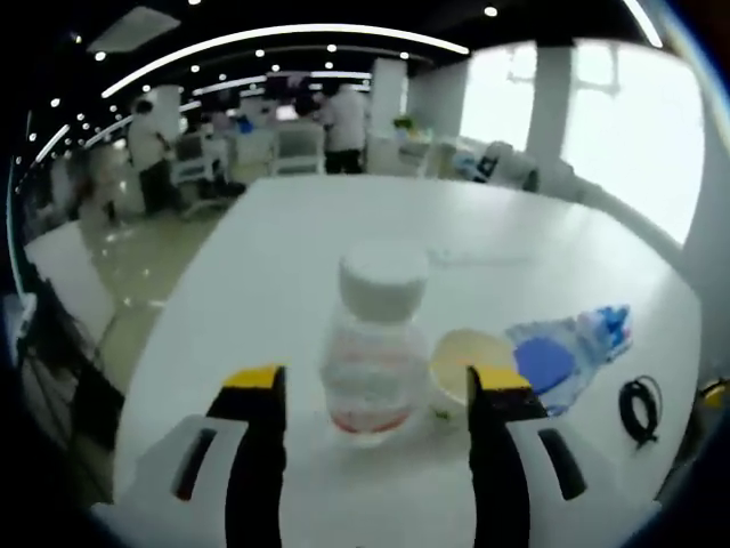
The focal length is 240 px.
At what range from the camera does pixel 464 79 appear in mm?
3266

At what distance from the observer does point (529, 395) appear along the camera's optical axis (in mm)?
68

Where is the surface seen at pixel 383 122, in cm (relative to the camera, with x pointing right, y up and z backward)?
(19.4, 315.2, -458.7)

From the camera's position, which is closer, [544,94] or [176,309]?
[176,309]

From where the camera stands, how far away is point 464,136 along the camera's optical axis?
3.747m

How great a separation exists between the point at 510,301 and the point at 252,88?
18.828 ft

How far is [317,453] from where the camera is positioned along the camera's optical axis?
0.152 meters

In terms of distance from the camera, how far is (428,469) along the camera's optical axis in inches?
5.70

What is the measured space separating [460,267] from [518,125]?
347.2 centimetres

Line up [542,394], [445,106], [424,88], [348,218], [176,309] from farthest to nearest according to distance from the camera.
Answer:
1. [424,88]
2. [445,106]
3. [348,218]
4. [176,309]
5. [542,394]

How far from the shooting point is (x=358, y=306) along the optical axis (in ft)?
0.251

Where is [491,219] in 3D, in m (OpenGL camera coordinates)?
(0.323, 0.135, -0.613)

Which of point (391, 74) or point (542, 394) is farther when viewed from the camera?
point (391, 74)

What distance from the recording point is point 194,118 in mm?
2140

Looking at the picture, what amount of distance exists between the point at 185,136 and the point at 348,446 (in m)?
2.715

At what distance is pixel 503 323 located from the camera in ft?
0.960

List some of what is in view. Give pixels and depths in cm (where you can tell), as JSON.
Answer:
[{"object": "white table", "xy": [285, 263], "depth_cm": 37.0}, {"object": "white-capped clear bottle", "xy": [373, 348]}, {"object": "coiled black cable", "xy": [641, 409]}, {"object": "small cream bowl", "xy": [470, 360]}]
